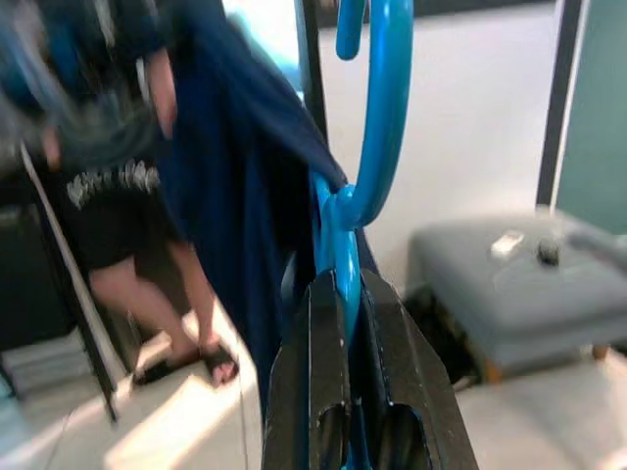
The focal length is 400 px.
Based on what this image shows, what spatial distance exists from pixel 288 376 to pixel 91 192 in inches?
45.32

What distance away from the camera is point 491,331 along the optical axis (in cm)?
87.3

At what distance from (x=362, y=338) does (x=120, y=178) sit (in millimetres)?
1104

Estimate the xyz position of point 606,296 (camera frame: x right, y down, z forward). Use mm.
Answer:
(663, 156, 883)

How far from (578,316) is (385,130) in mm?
1008

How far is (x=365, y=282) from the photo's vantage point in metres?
0.088

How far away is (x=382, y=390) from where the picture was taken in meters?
0.065

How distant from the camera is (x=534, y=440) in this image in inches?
35.29

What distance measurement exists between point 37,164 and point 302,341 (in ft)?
4.042

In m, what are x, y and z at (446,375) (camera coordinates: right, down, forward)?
(0.024, 0.026, 0.070)

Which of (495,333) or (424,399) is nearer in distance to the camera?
(424,399)

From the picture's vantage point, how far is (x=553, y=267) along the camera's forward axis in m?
0.968

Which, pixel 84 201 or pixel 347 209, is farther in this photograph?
pixel 84 201

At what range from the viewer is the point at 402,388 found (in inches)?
2.56

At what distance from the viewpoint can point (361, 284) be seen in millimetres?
87

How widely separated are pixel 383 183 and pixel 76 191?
3.849 ft

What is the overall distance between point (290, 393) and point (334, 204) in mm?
44

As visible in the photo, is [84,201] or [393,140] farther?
[84,201]

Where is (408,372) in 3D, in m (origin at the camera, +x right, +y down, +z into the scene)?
(0.016, 0.025, 0.067)

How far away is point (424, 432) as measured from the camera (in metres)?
0.060

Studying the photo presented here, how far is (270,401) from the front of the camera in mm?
65
